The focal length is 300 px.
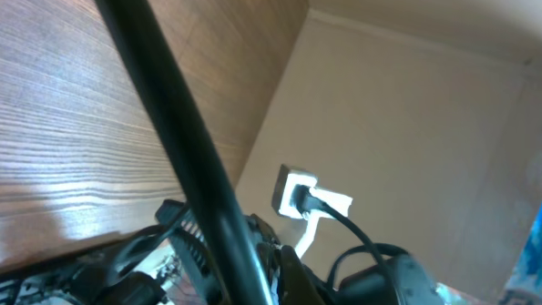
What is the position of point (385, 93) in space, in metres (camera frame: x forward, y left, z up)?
(0.845, -0.332, 0.171)

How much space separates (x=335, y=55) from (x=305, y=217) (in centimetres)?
76.4

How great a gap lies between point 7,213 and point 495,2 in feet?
3.006

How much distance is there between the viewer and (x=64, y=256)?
0.467 m

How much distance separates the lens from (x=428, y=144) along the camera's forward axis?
805mm

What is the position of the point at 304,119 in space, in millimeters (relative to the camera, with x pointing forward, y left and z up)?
(915, -105, 102)

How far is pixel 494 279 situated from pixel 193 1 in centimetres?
94.8

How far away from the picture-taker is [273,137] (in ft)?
3.102

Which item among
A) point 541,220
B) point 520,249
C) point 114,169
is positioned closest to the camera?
point 114,169

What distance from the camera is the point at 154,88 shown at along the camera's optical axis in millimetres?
52

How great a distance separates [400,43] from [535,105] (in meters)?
0.375

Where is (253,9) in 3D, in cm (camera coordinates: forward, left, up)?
(66.2, 3.9, 32.1)

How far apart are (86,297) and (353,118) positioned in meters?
0.744

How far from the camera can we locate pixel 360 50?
0.873 meters

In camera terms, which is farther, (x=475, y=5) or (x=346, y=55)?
(x=346, y=55)

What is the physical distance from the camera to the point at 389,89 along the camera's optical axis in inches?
33.17

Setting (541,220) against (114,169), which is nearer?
(114,169)

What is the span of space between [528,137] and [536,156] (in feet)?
0.160

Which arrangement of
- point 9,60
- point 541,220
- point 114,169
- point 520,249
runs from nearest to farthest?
point 9,60 → point 114,169 → point 520,249 → point 541,220

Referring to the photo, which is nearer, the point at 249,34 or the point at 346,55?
the point at 249,34

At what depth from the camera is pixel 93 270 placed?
0.466 meters

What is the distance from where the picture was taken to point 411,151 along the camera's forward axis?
32.15 inches

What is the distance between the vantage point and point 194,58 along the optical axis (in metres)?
0.554
